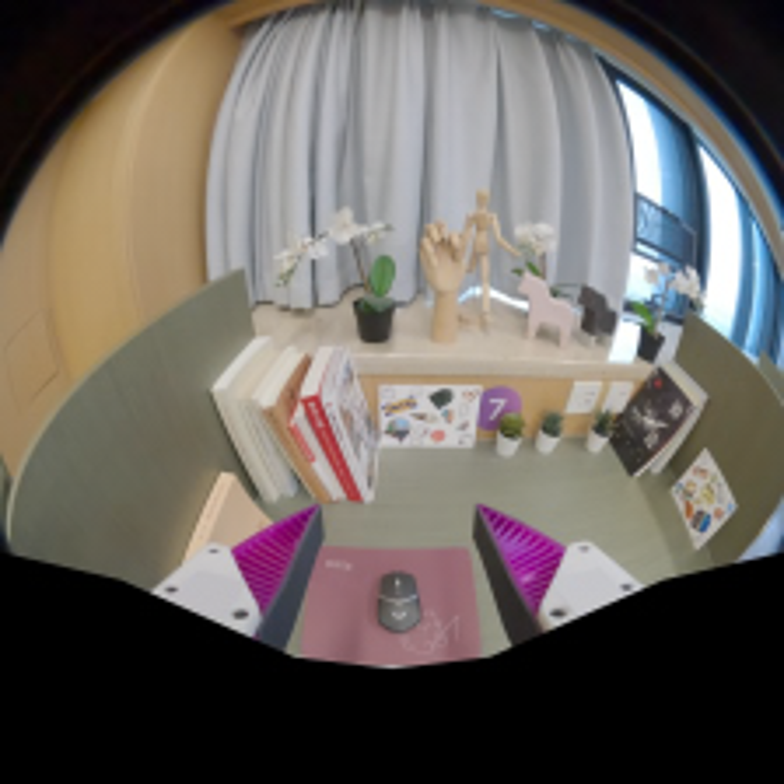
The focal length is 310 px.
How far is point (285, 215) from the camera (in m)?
0.654
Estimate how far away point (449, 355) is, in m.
0.593
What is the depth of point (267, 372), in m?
0.486
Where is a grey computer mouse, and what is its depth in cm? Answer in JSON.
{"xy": [397, 596], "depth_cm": 36.2}
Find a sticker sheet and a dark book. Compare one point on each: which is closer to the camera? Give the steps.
Sticker sheet: pixel (421, 418), depth ≈ 64.8 cm
Dark book: pixel (631, 449), depth ≈ 57.7 cm
Compare the depths: 57.7 < 64.8
Closer to the camera: dark book
